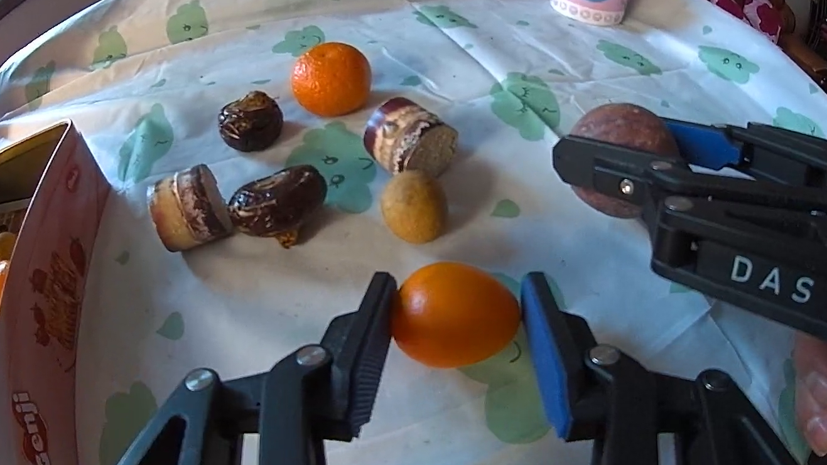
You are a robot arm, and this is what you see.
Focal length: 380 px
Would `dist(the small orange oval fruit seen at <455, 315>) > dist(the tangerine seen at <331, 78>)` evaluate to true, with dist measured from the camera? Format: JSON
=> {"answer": "no"}
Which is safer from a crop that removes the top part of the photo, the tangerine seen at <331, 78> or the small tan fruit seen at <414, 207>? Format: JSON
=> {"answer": "the small tan fruit"}
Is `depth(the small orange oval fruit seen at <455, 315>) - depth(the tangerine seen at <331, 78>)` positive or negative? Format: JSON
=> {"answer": "negative"}
